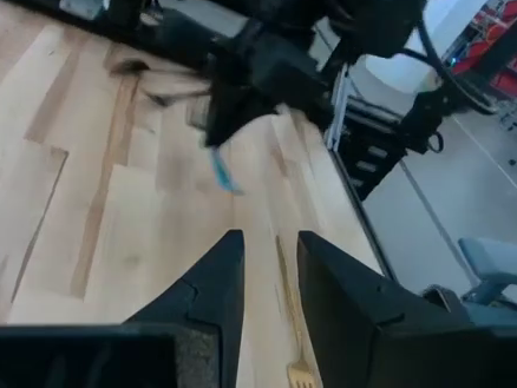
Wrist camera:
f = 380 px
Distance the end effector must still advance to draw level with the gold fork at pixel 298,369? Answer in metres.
0.138
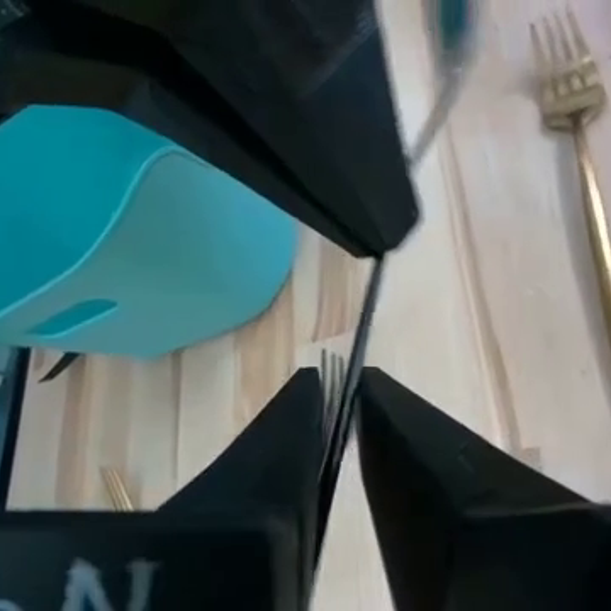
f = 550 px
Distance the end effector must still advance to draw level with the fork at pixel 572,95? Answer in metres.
0.154
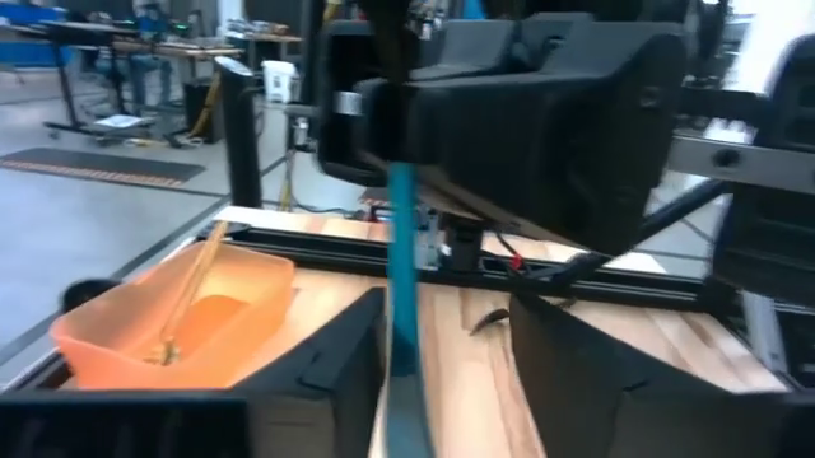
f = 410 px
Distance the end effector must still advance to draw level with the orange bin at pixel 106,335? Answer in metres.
0.216
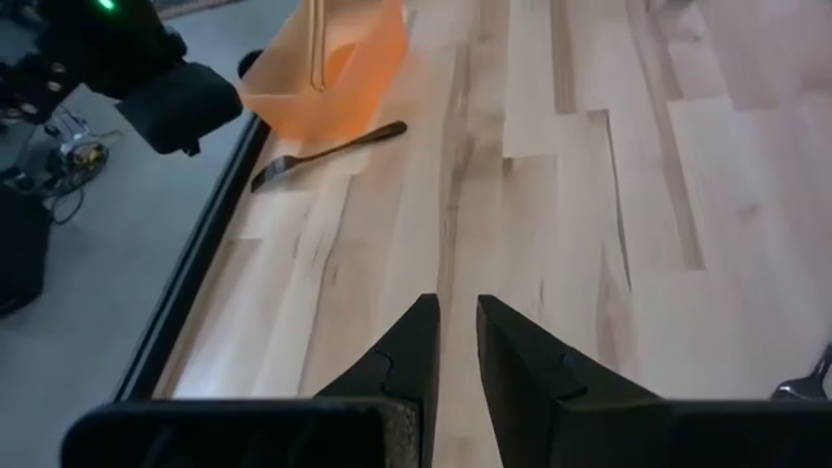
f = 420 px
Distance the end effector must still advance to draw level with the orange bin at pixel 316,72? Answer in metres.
0.422
